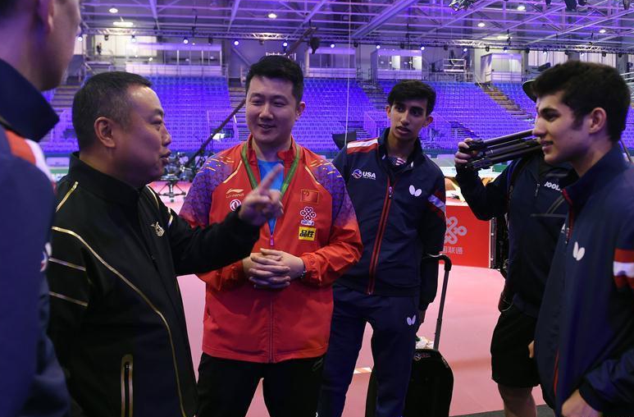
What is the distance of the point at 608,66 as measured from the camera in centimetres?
154

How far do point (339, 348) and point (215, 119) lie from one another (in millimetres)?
17624

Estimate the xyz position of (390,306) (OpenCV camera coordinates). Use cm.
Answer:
(34, 45, 243)

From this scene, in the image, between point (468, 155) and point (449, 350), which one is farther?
point (449, 350)

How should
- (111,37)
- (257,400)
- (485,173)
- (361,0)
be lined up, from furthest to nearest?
1. (111,37)
2. (361,0)
3. (485,173)
4. (257,400)

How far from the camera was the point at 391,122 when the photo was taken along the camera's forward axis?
276 centimetres

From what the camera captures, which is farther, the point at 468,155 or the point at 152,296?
the point at 468,155

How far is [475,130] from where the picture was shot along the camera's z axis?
20490 mm

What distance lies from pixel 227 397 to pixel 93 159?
923 millimetres

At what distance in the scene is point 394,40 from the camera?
69.6 feet

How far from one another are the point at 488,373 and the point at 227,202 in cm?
248

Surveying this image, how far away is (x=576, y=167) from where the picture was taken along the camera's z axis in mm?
1599

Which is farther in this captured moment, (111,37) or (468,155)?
(111,37)

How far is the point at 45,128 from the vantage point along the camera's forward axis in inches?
28.3

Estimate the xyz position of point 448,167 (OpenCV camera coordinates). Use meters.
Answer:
(2.96, -0.93, 11.87)

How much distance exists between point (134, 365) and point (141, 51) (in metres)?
21.8

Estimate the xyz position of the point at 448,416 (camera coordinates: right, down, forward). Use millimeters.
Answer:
(670, 1062, 2694)

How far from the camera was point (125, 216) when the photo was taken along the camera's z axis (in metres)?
1.33

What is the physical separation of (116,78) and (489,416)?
261 cm

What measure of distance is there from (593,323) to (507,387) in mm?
1065

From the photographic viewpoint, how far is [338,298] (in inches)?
97.8

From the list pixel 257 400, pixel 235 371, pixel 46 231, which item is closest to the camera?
pixel 46 231

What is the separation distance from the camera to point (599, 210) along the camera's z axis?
1428 millimetres
